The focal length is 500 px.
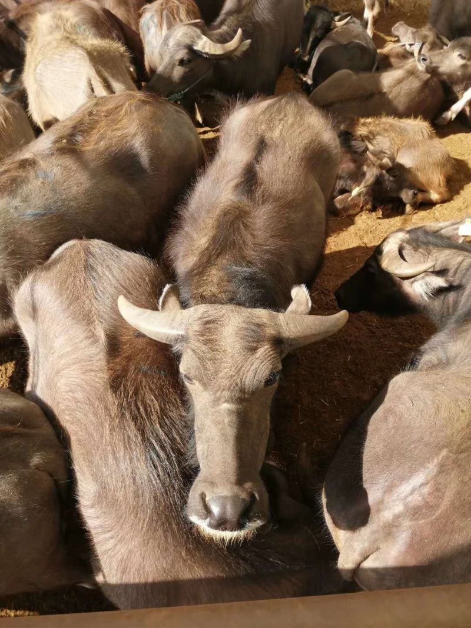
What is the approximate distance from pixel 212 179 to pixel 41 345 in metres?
2.14

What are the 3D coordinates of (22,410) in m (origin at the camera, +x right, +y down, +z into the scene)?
(-1.45, 0.66, 3.37)

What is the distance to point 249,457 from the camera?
2.78 m

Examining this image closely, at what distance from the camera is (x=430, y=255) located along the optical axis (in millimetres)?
4406

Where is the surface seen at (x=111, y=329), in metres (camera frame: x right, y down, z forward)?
(-0.86, 0.11, 3.43)

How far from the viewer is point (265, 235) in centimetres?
402

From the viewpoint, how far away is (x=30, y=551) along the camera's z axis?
116 inches

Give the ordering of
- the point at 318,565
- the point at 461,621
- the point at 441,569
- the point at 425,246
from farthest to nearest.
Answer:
the point at 425,246 → the point at 318,565 → the point at 441,569 → the point at 461,621

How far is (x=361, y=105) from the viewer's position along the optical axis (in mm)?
7922

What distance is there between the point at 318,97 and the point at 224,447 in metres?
6.68

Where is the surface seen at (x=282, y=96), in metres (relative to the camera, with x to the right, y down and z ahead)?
(0.50, -2.34, 5.33)

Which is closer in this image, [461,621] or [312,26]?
[461,621]

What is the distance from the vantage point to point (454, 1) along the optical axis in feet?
30.9

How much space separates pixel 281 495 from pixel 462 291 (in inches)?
88.2

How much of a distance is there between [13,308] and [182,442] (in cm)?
196

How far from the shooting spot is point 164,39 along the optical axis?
23.4ft

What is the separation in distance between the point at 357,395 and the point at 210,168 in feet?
8.45

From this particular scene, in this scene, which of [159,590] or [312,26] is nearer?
[159,590]

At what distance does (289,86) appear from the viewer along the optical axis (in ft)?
31.8

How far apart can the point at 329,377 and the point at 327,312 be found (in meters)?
0.87

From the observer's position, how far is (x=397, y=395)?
3252 mm

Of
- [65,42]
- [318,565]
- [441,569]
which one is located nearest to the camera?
[441,569]

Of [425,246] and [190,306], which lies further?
[425,246]
